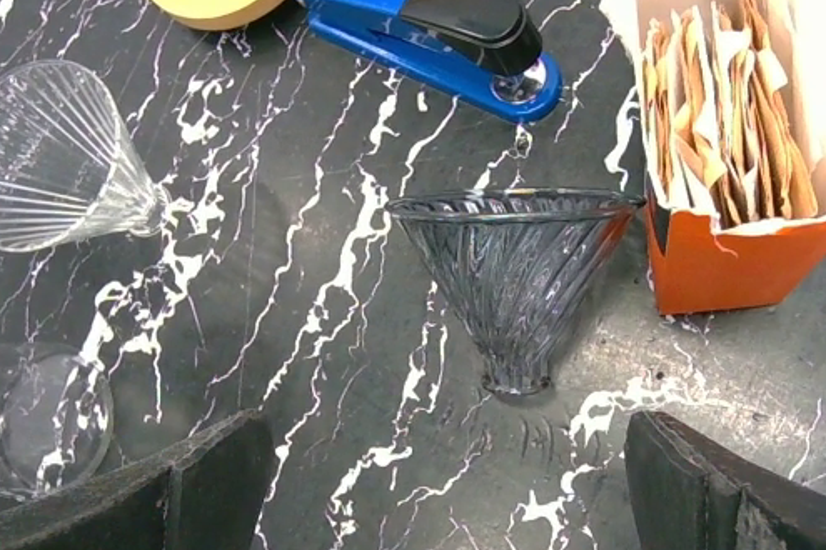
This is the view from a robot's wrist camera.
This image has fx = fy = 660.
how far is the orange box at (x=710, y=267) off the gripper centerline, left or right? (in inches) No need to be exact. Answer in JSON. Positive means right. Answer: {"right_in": 3}
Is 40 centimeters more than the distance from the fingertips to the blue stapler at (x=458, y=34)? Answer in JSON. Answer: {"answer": true}
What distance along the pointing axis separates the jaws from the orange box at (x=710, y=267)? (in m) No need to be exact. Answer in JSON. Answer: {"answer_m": 0.08}
